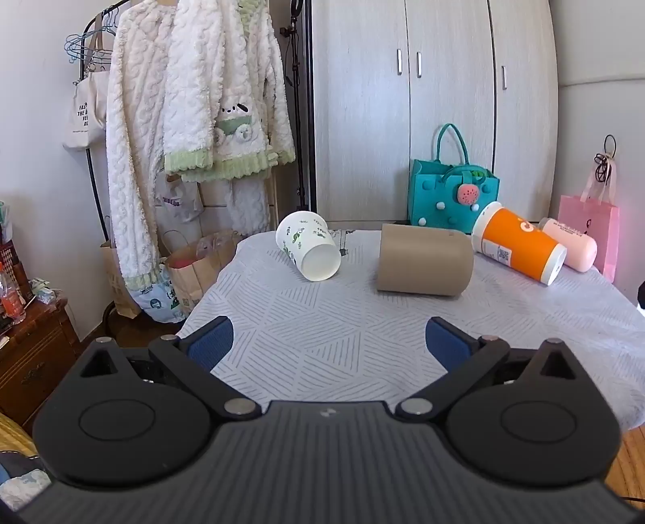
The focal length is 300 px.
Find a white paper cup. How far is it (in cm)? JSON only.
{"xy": [303, 237], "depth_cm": 35.6}
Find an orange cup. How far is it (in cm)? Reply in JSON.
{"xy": [502, 235], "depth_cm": 36.3}
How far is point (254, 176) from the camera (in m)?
1.043
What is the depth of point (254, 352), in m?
0.248
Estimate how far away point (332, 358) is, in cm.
24.3
